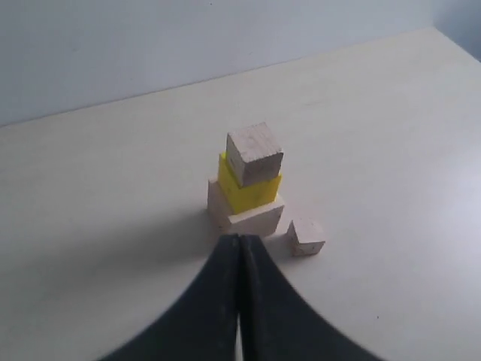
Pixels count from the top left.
I'm curious, is the small wooden cube at pixel (254, 153) narrower than 10 cm? Answer yes or no.
yes
With respect to the yellow cube at pixel (246, 198), what is the relative position of the small wooden cube at pixel (254, 153) along the camera's left/right, up/down and forward/back axes? (Unit: centimetres)
0.8 cm to the right, then 5.5 cm up, then 5.6 cm back
